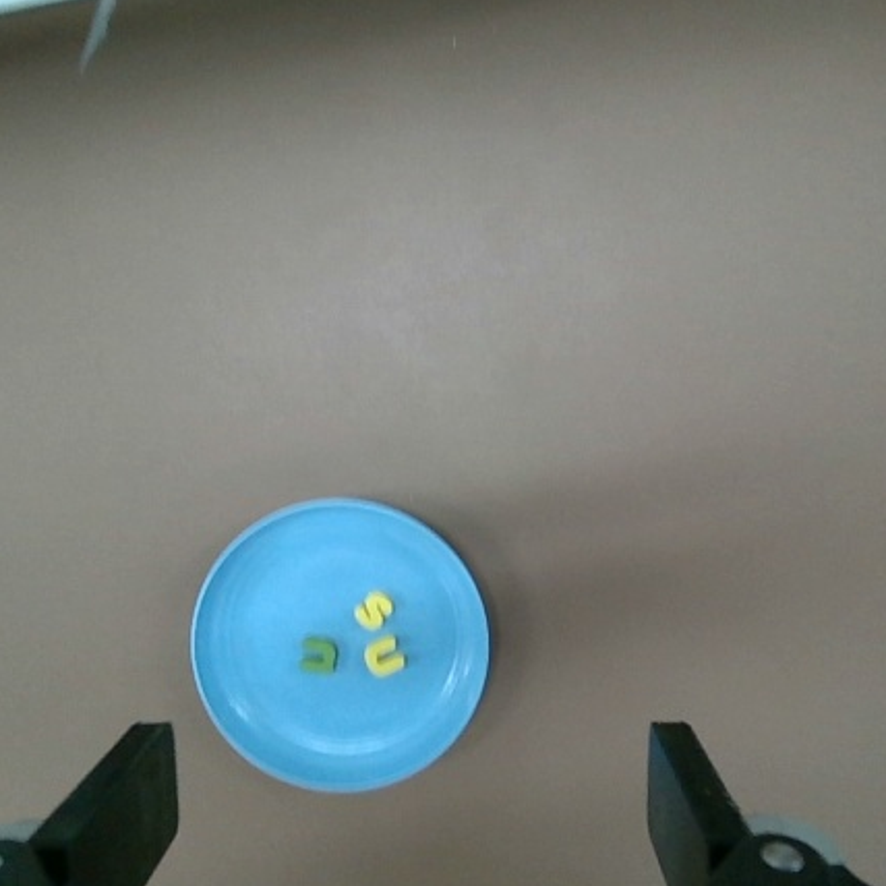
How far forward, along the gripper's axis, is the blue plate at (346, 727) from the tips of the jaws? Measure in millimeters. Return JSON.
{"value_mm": 376}

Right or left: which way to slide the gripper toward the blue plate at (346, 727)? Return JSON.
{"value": "left"}

